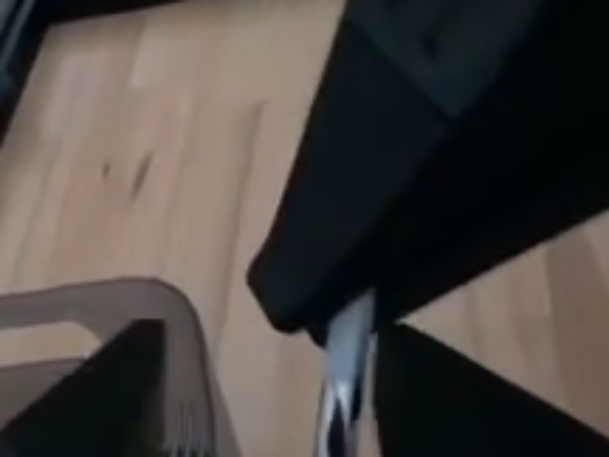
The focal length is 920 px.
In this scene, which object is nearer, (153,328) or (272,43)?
(153,328)

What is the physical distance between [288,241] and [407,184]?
2.0 cm

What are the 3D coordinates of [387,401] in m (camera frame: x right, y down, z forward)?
(0.009, 0.019, 0.101)

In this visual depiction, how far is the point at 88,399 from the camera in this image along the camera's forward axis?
0.264ft

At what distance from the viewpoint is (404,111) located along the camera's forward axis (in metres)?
0.10

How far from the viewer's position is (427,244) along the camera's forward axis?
0.350 ft

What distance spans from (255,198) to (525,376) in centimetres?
13.4

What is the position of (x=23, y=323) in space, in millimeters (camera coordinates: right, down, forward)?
(-84, 28, 267)

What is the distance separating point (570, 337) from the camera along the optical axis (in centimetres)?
30.8

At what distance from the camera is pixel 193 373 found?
0.812 ft

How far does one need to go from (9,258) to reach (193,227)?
0.274 ft

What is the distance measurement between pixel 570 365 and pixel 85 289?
0.15 m

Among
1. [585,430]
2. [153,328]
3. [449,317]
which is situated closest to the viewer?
[585,430]

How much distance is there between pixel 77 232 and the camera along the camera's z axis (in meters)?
0.39

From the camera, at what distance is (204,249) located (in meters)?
0.37

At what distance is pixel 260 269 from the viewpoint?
0.386ft

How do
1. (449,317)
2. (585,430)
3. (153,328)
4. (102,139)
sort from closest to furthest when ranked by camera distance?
(585,430), (153,328), (449,317), (102,139)

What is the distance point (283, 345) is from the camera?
32.9cm

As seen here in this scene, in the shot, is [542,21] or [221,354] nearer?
[542,21]

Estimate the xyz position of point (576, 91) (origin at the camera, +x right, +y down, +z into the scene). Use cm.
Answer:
(2.8, -1.4, 9.7)
